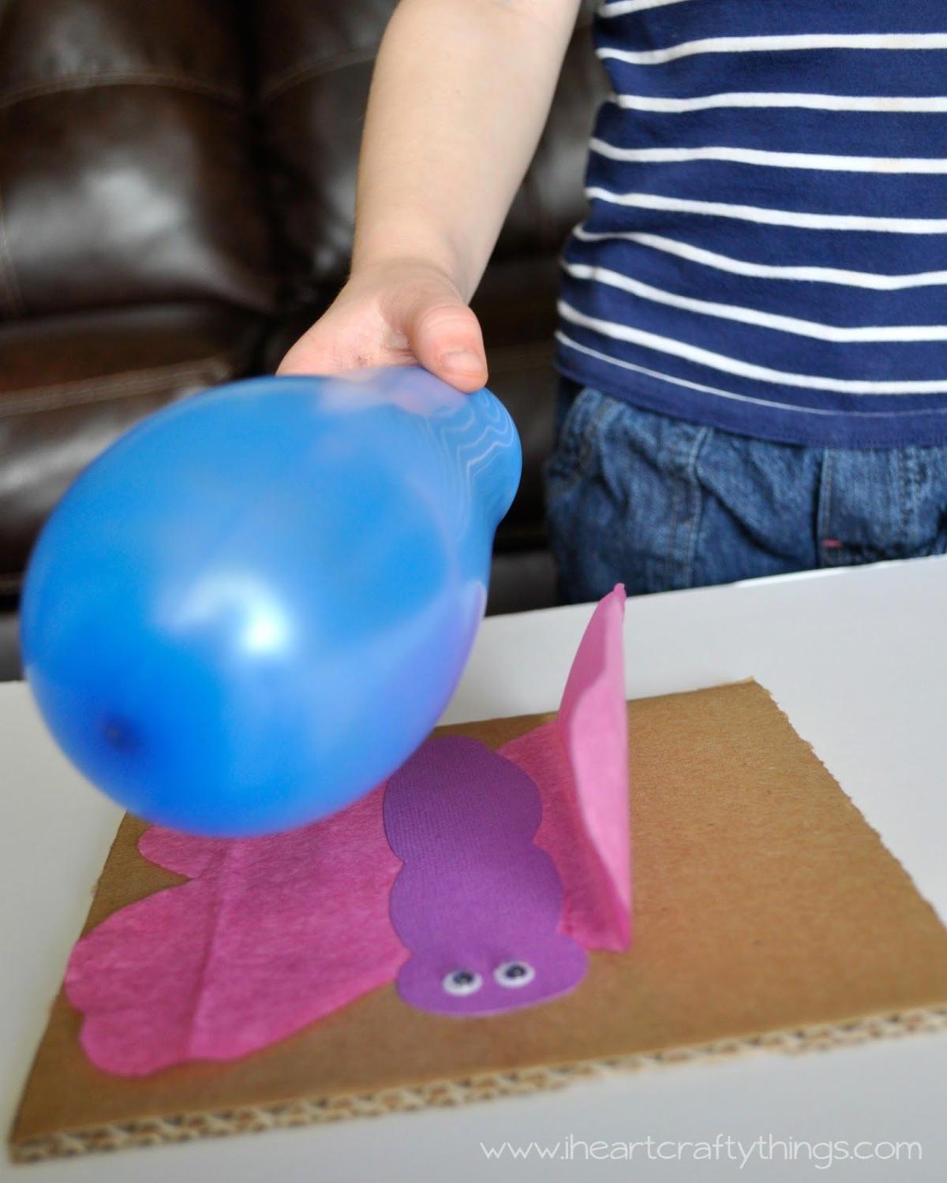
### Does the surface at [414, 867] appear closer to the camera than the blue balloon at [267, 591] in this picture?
nope

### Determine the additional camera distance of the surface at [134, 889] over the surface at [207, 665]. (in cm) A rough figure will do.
16

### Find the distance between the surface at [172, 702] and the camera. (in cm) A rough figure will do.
60

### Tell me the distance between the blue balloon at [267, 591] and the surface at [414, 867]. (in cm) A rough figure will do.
18

